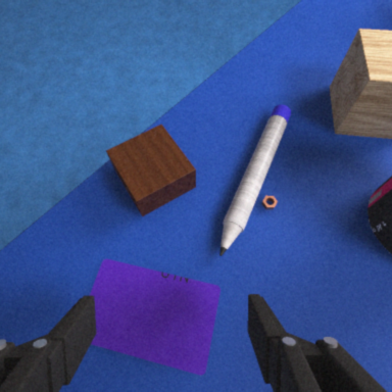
Depth to the block @ (152,169), please.
=> about 21.1 cm
Is it the case that the card @ (154,315) is closer to the camera than the marker @ (254,177)?
=> yes
Say the depth of pixel (185,199).
=> about 23.0 cm
How far is the nut @ (270,199) from me, looking through this camera?
=> about 22.8 cm
Distance of pixel (51,128) from the lens?
=> about 136.4 cm
how far is it the block @ (152,169) to the nut @ (270,199)
=> about 9.4 cm
Where along the depth axis is pixel (73,3), counting from the camera?
=> about 183.8 cm
